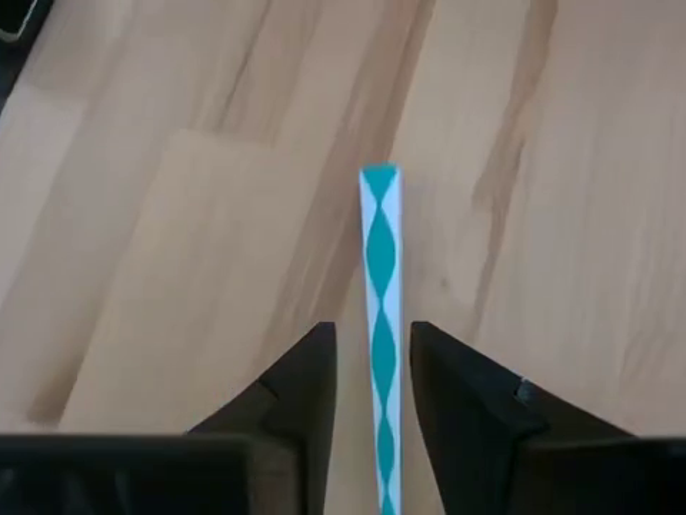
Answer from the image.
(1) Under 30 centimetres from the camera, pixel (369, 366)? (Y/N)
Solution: Y
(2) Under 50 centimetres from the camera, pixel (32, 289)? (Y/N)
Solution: Y
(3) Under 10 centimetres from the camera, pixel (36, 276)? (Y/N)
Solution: N
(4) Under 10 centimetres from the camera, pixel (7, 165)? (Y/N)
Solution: N
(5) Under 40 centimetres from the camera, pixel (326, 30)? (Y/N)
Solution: Y
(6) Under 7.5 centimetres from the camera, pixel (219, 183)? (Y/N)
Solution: N
